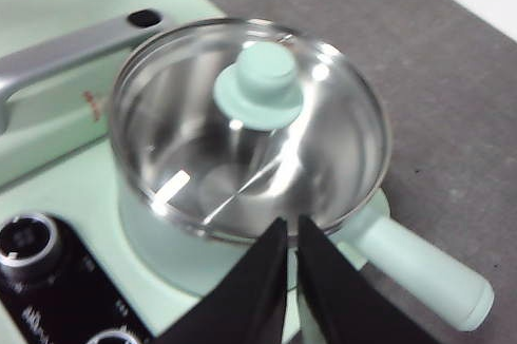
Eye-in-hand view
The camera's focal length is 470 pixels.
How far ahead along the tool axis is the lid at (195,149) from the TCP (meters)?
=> Around 0.201 m
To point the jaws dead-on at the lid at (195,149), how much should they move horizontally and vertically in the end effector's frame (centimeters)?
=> Left: 6.7 cm, down: 6.9 cm
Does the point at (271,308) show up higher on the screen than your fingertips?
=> No
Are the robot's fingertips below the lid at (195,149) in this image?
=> Yes
